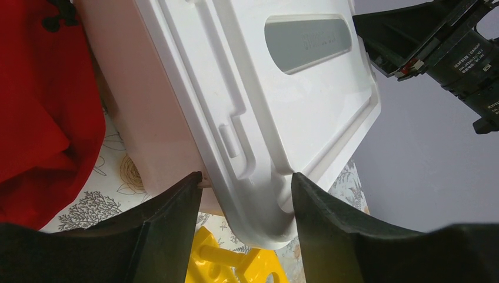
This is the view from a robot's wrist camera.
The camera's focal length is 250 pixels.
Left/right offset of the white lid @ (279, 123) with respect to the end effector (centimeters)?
The side offset from the fingertips to the white lid @ (279, 123) works out to 1.9 cm to the right.
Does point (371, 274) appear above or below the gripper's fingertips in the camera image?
In the camera image, point (371, 274) is below the gripper's fingertips.
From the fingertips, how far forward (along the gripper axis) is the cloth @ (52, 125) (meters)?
For the fingertips to be even with the cloth @ (52, 125), the arm must advance 0.032 m.
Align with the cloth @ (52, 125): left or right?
Relative to my fingers, the cloth @ (52, 125) is on my left.
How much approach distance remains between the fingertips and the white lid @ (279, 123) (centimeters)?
Projected onto the approach axis, the distance from the fingertips to the white lid @ (279, 123) comes to 2.5 cm.
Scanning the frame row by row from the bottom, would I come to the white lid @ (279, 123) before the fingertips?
No.
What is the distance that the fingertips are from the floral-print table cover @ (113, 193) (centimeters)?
The floral-print table cover @ (113, 193) sits 13.9 cm from the gripper's fingertips.
